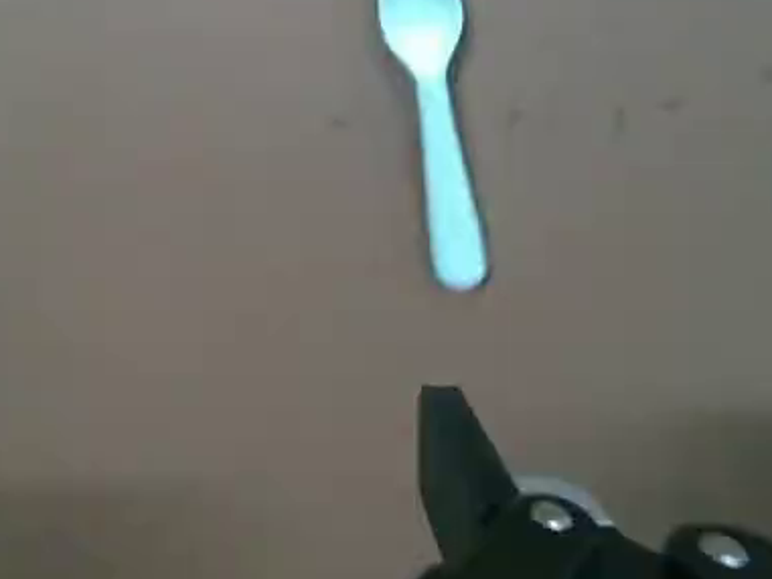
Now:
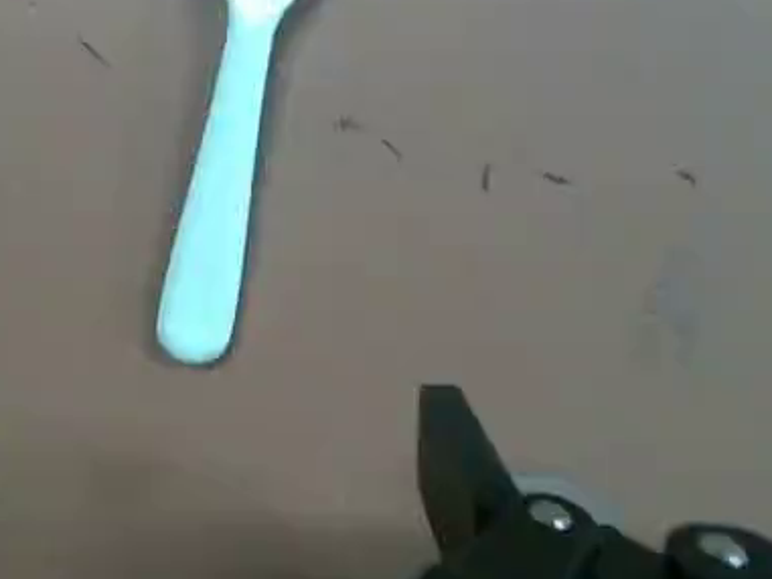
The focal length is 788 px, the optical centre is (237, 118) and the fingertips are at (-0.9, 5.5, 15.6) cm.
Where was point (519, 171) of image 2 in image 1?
[643, 105]
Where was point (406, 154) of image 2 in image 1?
[560, 121]
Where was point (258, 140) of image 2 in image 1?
[460, 144]
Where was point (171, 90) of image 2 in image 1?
[388, 129]
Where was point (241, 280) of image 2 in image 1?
[481, 232]
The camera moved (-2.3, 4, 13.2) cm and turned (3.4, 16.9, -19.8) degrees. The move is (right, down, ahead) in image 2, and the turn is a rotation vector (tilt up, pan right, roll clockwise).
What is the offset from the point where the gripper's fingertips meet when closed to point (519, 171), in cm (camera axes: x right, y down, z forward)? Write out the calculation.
In image 1: (643, 105)
Lens distortion: small
Corrected for the turn = (643, 105) rotated by (-3.4, -16.9, 19.8) degrees = (361, 238)
Parallax in x = 361 - 519 = -158 px
Pixels from centre = 361 - 237 = 124 px
Depth = (focal length * move right - pixels from centre * move ahead) / parallax = (788 * (-2.3) - 124 * 13.2) / (-158) = (-1812.4 - 1636.8) / (-158) = -3449.2 / (-158) = 21.8 cm
Right of the camera = (x - centre x) * depth / focal length = (519 - 237) * 21.8 / 788 = 7.8 cm
Down from the camera = (y - centre y) * depth / focal length = (171 - 118) * 21.8 / 788 = 1.5 cm
From the fingertips = (right, down, depth) - fingertips = (7.8, 1.5, 21.8) - (-0.9, 5.5, 15.6) = (8.7, -4.0, 6.2) cm
Would the fingertips close on that exact spot? no
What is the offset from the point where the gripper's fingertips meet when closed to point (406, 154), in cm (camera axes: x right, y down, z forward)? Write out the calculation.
In image 1: (560, 121)
Lens distortion: small
Corrected for the turn = (560, 121) rotated by (-3.4, -16.9, 19.8) degrees = (290, 229)
Parallax in x = 290 - 406 = -116 px
Pixels from centre = 290 - 237 = 53 px
Depth = (focal length * move right - pixels from centre * move ahead) / parallax = (788 * (-2.3) - 53 * 13.2) / (-116) = (-1812.4 - 699.6) / (-116) = -2512 / (-116) = 21.7 cm
Right of the camera = (x - centre x) * depth / focal length = (406 - 237) * 21.7 / 788 = 4.7 cm
Down from the camera = (y - centre y) * depth / focal length = (154 - 118) * 21.7 / 788 = 1.0 cm
From the fingertips = (right, down, depth) - fingertips = (4.7, 1.0, 21.7) - (-0.9, 5.5, 15.6) = (5.6, -4.5, 6.1) cm
Would the fingertips close on that exact spot? no
